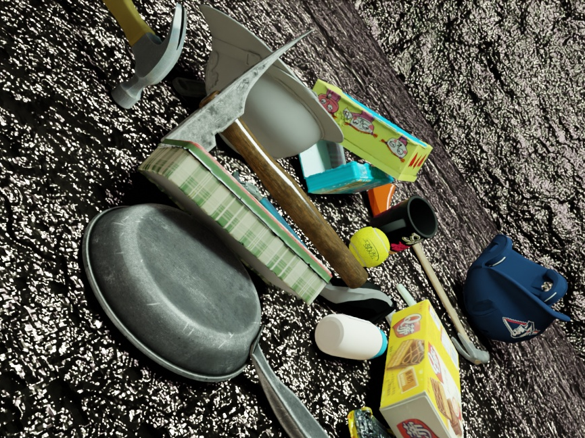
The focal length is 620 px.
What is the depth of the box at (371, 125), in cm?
110.2
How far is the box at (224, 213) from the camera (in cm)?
63.5
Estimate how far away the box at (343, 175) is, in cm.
109.7
